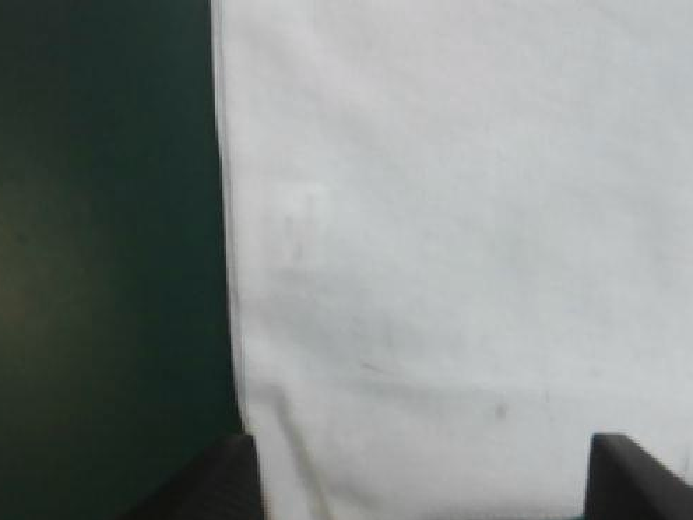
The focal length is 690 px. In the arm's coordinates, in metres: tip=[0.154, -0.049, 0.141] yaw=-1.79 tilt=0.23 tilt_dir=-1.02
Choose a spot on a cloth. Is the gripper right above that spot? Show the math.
Cloth: pixel (528, 227)
Spot straight below the gripper: (390, 380)
Error right in the image: about 0.038 m
Error up in the image: about 0.037 m
Image right, in the arm's axes = (cos(yaw), sin(yaw)) = (cos(-1.79), sin(-1.79)) = (-0.217, -0.976)
Image up, in the arm's axes = (-sin(yaw), cos(yaw)) = (0.976, -0.217)
Move = error right * image right + error up * image up = 0.038 * (-0.217, -0.976) + 0.037 * (0.976, -0.217) = (0.028, -0.045) m
Goal = tip + move = (0.154, -0.049) + (0.028, -0.045) = (0.182, -0.094) m
Length of the move = sqrt(0.028^2 + (-0.045)^2) = 0.053 m
Lined up (within 0.02 m)? 0.053 >= 0.02, so no
